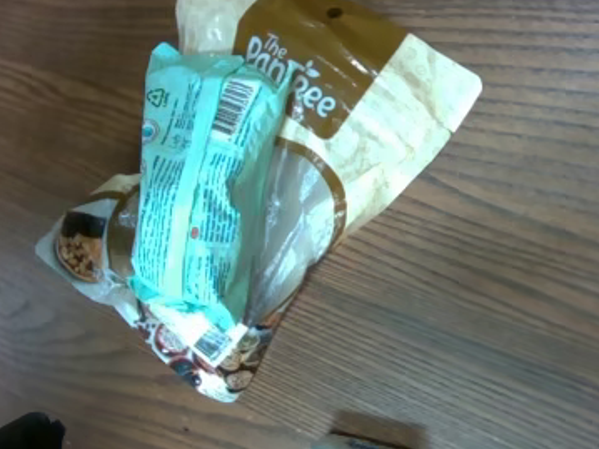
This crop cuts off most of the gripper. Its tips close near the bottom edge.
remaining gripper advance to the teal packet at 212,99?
About 0.176 meters along the axis.
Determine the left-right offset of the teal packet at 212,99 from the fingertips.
Something like 0.062 meters left.
